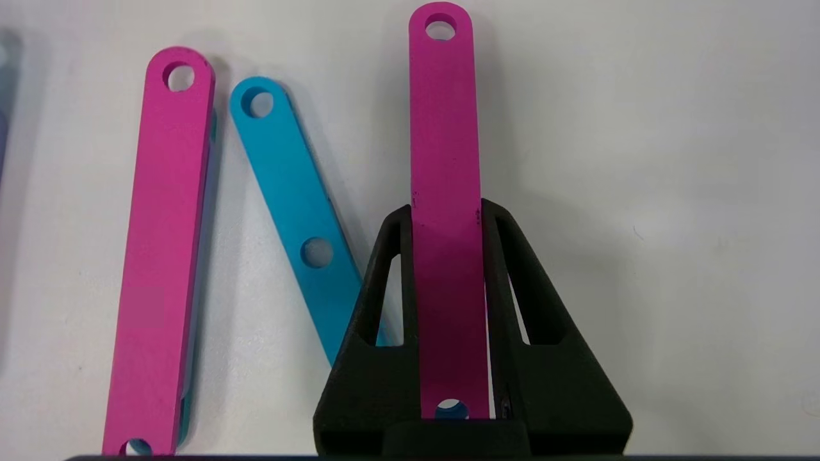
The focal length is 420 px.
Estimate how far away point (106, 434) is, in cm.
12.1
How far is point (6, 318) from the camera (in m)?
0.13
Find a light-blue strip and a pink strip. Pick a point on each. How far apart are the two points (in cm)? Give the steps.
Light-blue strip: at (291, 212), depth ≈ 13.0 cm
Pink strip: at (445, 159), depth ≈ 12.4 cm
Difference across the image ≈ 5.0 cm
Depth difference = 13.0 - 12.4 = 0.6 cm
Straight-line distance = sqrt(difference across the image^2 + depth difference^2) = sqrt(5.0^2 + 0.6^2) = 5.0 cm
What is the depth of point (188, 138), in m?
0.12
